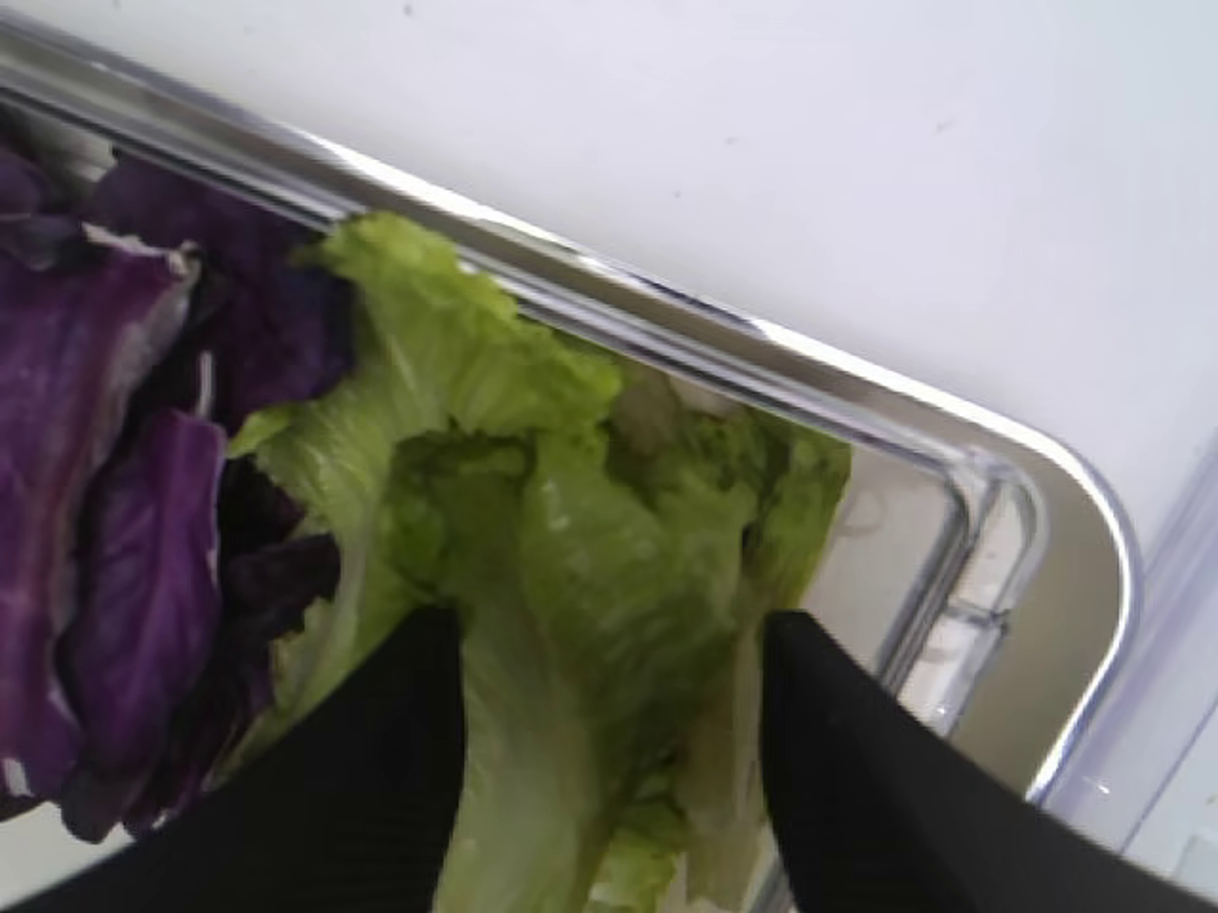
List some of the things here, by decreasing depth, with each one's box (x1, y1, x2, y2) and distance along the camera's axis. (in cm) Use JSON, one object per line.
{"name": "metal tray", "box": [0, 11, 1140, 801], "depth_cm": 16.7}
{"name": "purple cabbage leaf", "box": [124, 647, 272, 837], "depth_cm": 16.3}
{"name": "purple cabbage leaf", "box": [223, 534, 341, 651], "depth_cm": 15.6}
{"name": "purple cabbage leaf", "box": [217, 456, 304, 567], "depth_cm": 15.5}
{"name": "purple cabbage leaf", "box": [59, 411, 226, 839], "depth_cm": 15.3}
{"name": "purple cabbage leaf", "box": [86, 156, 354, 434], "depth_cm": 14.5}
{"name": "purple cabbage leaf", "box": [0, 116, 91, 270], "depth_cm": 14.0}

